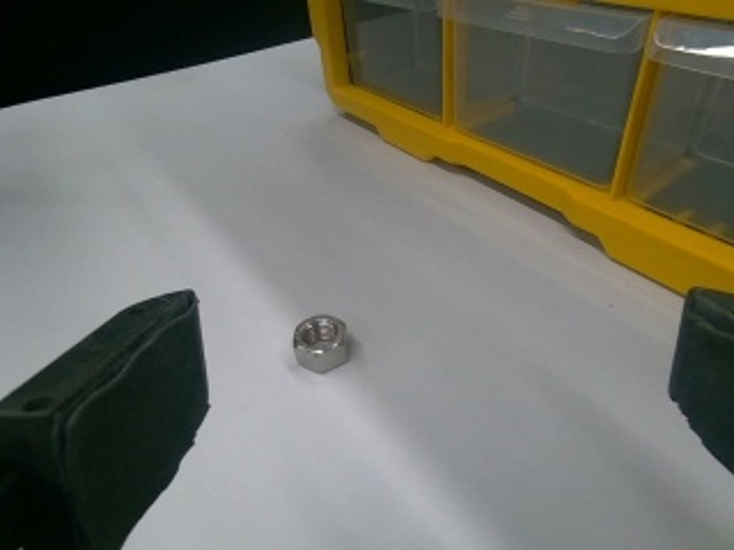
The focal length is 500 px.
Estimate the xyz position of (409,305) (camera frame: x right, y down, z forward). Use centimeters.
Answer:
(2.0, 1.4, 23.0)

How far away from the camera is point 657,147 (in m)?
0.208

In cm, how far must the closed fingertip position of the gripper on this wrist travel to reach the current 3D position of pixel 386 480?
8.1

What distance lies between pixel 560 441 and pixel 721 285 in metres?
0.099

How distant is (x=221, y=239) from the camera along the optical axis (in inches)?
11.39

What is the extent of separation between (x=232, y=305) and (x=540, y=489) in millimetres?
157

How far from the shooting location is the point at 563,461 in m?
0.162

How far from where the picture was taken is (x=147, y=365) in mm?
76

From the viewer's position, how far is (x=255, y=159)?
1.212 ft

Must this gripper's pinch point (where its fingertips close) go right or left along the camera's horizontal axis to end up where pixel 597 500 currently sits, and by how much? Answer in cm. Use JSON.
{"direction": "right", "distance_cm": 5.7}

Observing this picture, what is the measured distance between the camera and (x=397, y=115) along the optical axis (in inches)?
13.61

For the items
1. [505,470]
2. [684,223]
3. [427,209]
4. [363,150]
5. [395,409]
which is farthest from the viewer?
[363,150]

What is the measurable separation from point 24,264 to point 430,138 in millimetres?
250

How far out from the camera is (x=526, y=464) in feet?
0.535

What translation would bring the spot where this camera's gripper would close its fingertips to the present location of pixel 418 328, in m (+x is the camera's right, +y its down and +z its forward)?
(0.008, 0.017, 0.105)

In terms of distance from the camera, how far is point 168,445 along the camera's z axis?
82mm

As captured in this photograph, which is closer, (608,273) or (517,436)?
(517,436)

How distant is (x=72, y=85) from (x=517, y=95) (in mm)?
493

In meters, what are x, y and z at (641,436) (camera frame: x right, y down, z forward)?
(0.094, 0.056, 0.166)

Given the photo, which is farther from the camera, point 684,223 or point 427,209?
point 427,209

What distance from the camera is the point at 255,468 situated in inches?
6.81

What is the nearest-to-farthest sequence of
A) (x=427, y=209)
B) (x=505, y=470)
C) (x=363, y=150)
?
(x=505, y=470) < (x=427, y=209) < (x=363, y=150)

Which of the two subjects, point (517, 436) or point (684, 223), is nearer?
point (517, 436)

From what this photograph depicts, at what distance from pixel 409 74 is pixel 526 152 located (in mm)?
107

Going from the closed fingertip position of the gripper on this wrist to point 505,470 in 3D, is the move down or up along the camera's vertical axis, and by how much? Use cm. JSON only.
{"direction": "down", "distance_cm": 5.8}

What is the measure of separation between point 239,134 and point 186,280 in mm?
187

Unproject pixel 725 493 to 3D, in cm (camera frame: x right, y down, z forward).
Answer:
(11.2, 6.8, 14.8)
